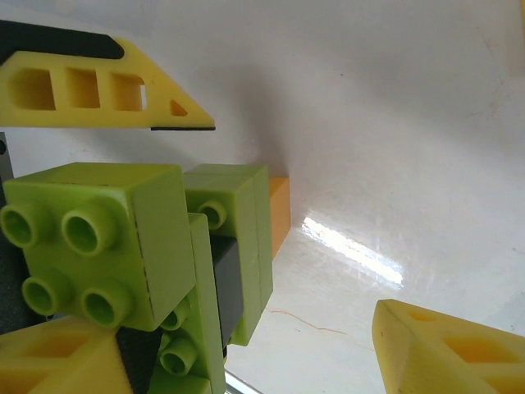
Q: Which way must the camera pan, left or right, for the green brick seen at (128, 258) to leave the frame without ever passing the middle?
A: right
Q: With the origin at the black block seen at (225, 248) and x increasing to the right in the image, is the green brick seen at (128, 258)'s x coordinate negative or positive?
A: negative
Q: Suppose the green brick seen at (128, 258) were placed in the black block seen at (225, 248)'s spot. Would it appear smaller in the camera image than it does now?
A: yes
